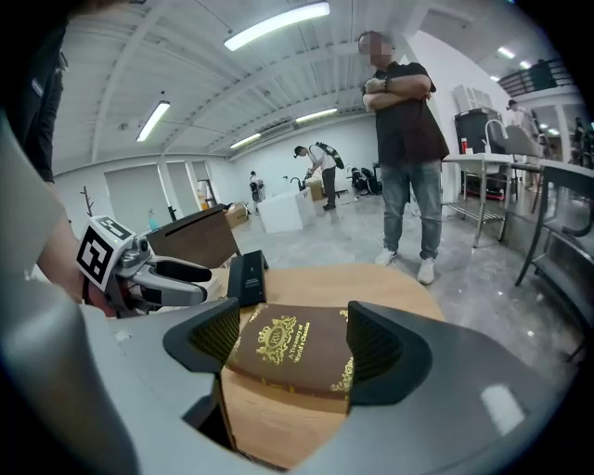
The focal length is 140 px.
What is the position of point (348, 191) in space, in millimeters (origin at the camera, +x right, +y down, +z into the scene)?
(1908, -1512, 4665)

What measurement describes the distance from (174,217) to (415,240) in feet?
8.401

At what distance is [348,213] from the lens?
241.2cm

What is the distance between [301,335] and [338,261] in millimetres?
1083

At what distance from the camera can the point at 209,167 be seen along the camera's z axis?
174.27 inches

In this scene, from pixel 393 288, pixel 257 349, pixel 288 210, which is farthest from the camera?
pixel 288 210

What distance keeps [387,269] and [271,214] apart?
215.1 cm

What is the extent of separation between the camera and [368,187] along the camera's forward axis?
3.508m

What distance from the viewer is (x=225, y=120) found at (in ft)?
9.263

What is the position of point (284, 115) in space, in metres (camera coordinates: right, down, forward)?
(-0.273, -3.268, 3.174)

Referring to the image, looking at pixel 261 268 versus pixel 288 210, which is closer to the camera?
pixel 261 268

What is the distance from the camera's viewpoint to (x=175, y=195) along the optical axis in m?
3.384

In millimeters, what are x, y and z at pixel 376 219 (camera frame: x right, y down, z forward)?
(1193, -218, 1871)

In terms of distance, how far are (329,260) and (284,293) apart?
953 mm

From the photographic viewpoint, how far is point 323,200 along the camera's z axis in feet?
13.856

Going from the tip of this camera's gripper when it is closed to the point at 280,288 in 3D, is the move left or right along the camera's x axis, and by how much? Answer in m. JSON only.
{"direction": "left", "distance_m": 0.036}

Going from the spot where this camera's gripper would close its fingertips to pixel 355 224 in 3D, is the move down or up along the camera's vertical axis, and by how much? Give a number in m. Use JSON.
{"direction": "up", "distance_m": 0.185}

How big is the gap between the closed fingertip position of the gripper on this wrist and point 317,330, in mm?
168

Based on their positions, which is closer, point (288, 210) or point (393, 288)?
point (393, 288)

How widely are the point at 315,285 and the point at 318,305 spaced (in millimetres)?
80

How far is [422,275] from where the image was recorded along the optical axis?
0.731 meters

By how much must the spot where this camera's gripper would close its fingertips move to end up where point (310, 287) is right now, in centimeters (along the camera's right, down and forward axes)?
(5.4, 10.2, 29.0)

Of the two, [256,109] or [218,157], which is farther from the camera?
[218,157]

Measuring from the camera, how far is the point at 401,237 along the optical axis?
1.252 metres

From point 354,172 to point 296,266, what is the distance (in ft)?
11.984

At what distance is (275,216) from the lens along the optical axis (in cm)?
235.1

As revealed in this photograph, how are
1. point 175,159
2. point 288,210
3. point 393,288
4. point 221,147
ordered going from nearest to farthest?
point 393,288
point 288,210
point 175,159
point 221,147
